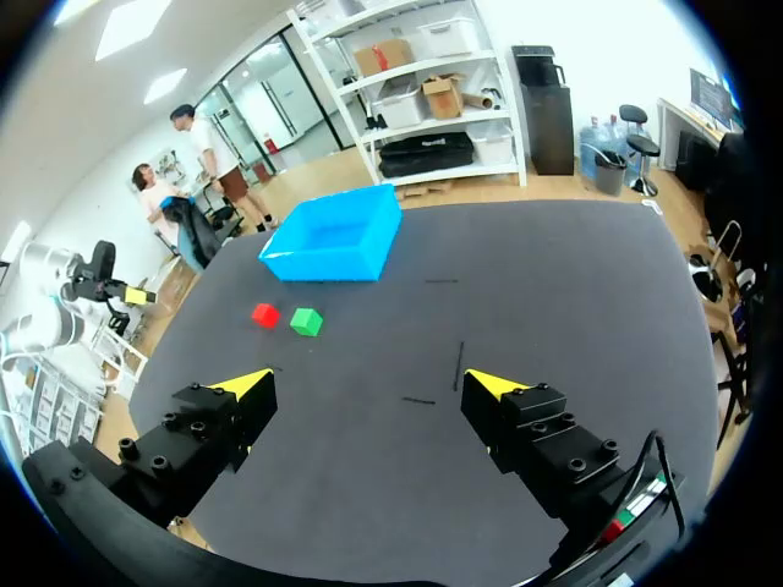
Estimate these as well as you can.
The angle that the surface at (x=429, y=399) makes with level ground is 0°.
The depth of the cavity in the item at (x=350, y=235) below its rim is 7 cm.
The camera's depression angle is 47°.
